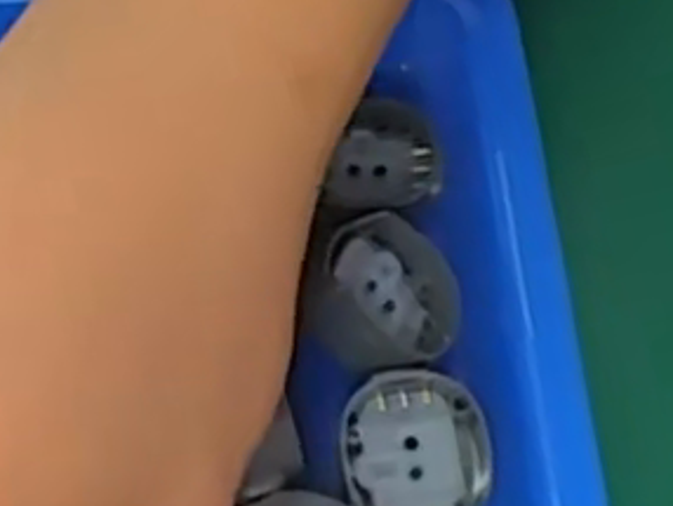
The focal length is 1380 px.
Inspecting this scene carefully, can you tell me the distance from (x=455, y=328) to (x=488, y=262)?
0.015 metres

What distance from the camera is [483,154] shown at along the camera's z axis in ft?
0.893

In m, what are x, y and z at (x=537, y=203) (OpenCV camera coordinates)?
(0.038, -0.010, 0.268)

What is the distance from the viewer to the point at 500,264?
26.6cm

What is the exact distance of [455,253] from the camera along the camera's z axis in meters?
0.266

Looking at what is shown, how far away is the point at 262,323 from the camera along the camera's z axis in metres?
0.190

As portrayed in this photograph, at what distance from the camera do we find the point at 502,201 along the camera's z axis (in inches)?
10.65

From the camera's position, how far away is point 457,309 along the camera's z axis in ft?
0.856

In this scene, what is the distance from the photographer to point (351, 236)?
0.257 m

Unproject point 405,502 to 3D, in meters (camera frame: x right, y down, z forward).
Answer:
(0.012, 0.043, 0.246)

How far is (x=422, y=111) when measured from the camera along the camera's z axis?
277mm

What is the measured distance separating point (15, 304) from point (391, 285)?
3.96 inches

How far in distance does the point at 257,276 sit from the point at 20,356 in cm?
3.6

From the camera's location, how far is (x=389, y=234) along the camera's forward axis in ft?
0.854

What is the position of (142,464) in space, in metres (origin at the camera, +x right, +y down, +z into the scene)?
(-0.025, 0.027, 0.181)
